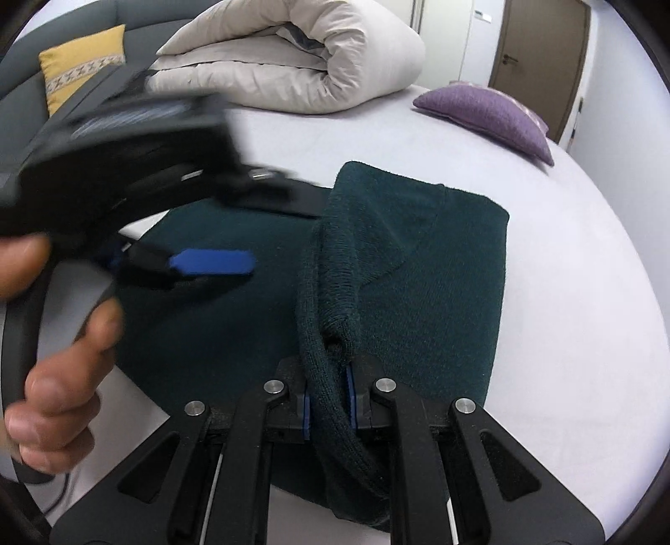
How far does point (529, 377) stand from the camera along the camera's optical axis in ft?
0.54

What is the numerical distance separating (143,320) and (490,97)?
2.785 feet

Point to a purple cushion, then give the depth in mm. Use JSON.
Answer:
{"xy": [490, 113], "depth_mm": 474}

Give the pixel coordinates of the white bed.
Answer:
(565, 336)

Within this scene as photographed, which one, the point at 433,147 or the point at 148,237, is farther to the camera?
the point at 433,147

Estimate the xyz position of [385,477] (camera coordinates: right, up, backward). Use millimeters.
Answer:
(18, -62, -62)

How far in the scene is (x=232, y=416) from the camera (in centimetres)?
6.7

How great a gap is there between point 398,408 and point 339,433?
2.0 cm

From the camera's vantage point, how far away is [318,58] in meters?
0.43

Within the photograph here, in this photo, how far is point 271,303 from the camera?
18.0 centimetres

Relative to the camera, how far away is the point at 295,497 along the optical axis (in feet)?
0.37

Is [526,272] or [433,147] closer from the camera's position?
[526,272]

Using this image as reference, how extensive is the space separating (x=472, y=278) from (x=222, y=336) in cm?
16.7

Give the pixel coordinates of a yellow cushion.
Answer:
(84, 63)

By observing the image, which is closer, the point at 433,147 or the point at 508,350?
the point at 508,350

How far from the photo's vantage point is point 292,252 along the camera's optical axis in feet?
0.69

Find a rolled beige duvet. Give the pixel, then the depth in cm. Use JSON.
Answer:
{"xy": [293, 63], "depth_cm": 44.5}

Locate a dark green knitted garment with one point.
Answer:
(440,273)

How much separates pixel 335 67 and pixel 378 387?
1.760ft

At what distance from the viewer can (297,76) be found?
1.427 feet

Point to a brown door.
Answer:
(540, 42)

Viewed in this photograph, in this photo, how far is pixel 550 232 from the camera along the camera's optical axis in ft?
0.94

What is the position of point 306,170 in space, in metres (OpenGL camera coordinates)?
(-0.030, 0.145, -0.329)
